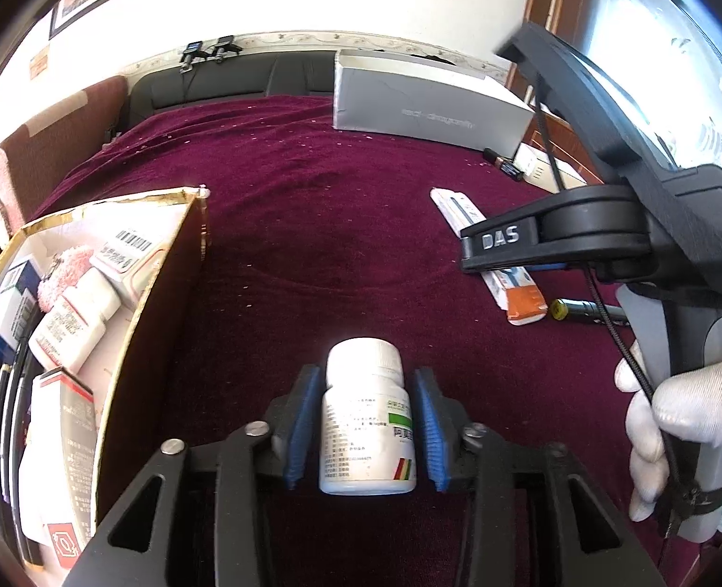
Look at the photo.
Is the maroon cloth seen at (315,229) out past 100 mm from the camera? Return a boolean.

true

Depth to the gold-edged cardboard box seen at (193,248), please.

Roughly 145 mm.

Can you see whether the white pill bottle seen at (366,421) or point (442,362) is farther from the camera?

The more distant is point (442,362).

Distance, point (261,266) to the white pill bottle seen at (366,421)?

Close to 118 mm.

